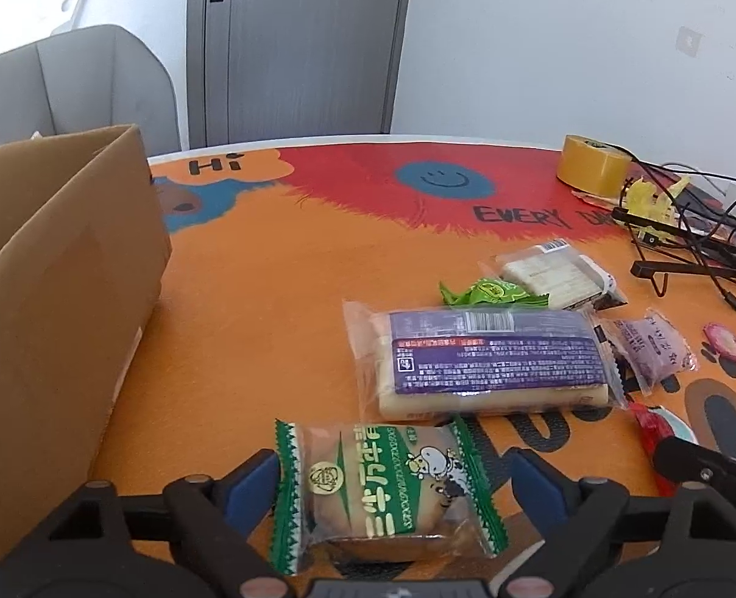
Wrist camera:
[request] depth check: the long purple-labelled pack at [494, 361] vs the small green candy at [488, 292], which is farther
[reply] I'd go with the small green candy.
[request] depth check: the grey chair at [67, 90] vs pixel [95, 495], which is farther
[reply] I'd go with the grey chair at [67, 90].
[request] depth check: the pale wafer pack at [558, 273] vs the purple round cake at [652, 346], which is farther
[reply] I'd go with the pale wafer pack.
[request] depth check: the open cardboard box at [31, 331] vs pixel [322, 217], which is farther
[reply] I'd go with pixel [322, 217].
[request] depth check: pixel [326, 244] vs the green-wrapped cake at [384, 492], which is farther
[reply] I'd go with pixel [326, 244].
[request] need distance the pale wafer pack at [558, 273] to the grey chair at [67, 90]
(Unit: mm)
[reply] Best guess: 874 millimetres.
